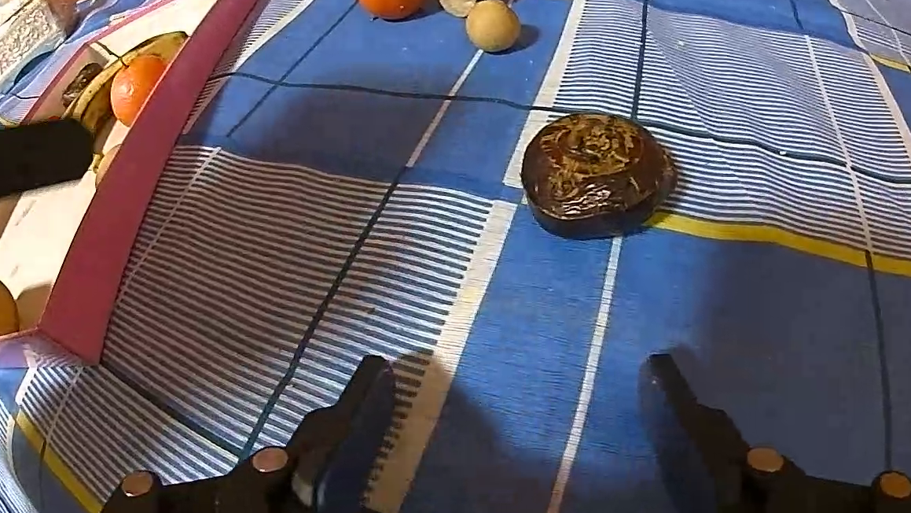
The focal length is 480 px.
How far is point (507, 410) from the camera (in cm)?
11.5
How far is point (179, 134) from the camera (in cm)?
19.3
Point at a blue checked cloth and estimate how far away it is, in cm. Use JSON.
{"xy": [723, 63], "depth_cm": 20.4}
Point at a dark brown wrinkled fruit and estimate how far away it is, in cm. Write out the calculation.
Position in the image: (597, 175)
Edge pixels: (520, 175), (676, 171)
Size in pixels = √((676 − 520)² + (175 − 171)²) = 156 px
Actual size ≈ 4.8 cm
Depth = focal length × actual size ÷ size in pixels = 480 × 4.8 ÷ 156 = 14.8 cm
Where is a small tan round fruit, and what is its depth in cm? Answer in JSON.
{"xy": [493, 25], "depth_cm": 20.5}
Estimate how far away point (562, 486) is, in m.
0.102
